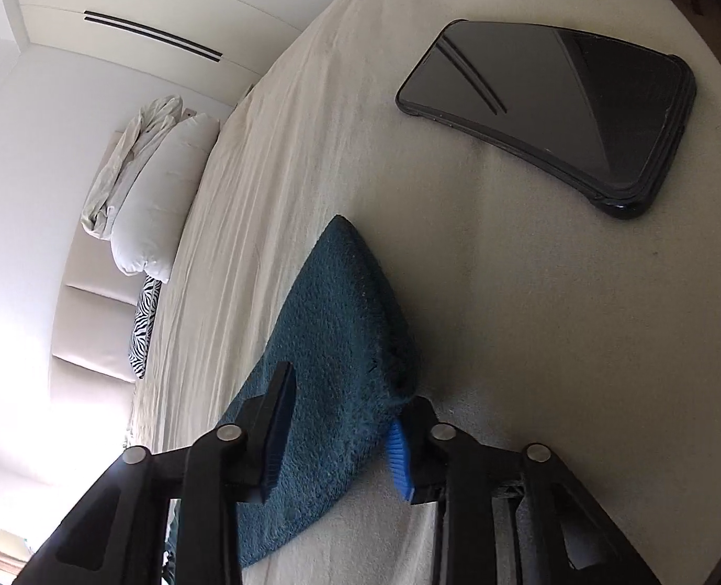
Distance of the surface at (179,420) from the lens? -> Roughly 0.392 metres
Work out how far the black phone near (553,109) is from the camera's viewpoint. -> Roughly 0.093 metres
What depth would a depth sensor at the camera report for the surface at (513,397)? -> Roughly 0.088 metres
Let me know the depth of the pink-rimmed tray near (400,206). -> Not in the image
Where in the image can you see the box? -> No box in this image
